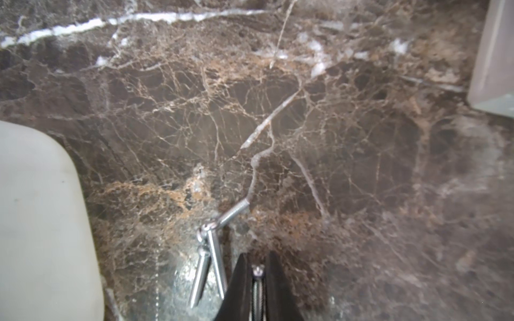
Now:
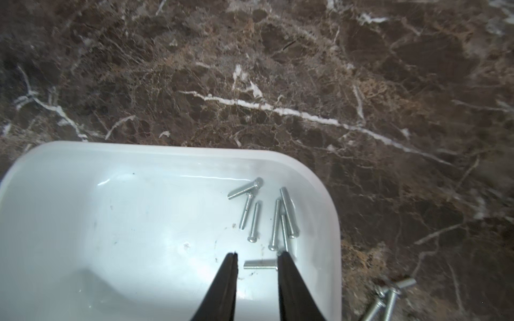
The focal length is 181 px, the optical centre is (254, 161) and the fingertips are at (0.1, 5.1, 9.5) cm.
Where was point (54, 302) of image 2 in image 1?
out of view
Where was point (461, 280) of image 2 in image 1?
[315, 173]
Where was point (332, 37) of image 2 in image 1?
out of view
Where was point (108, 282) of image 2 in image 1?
out of view
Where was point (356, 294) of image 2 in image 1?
[183, 252]
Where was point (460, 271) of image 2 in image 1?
[311, 161]
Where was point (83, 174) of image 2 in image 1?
out of view
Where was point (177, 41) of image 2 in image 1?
out of view
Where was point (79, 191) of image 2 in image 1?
out of view
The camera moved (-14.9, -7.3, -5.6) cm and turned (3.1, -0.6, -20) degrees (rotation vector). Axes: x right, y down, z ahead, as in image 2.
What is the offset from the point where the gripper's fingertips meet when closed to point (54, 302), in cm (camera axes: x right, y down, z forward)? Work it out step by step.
In image 1: out of view, so can't triangulate
Depth ~ 17.3 cm
Right of the camera ~ -19.3 cm
Down from the camera ~ 12.6 cm
Offset = (right, down, depth) - fingertips = (-19.3, 12.6, 17.3) - (0.1, 5.1, 9.5) = (-19.4, 7.5, 7.8) cm
Between the fingers? no
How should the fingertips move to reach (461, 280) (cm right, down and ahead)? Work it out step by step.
In image 1: (315, 173)
Lens distortion: small
With the camera's turn undone = (315, 173) rotated by (-3.1, 0.6, 20) degrees = (308, 204)
Shift in x = 308 - 461 = -153 px
Pixels from centre = 308 - 254 = 54 px
Depth = (focal length * move right - pixels from centre * move ahead) / shift = (181 * (-14.9) - 54 * (-5.6)) / (-153) = (-2696.9 - (-302.4)) / (-153) = -2394.5 / (-153) = 15.7 cm
Right of the camera ~ 18.0 cm
Down from the camera ~ 9.7 cm
Offset = (right, down, depth) - fingertips = (18.0, 9.7, 15.7) - (0.1, 5.1, 9.5) = (17.9, 4.6, 6.2) cm
Between the fingers? no
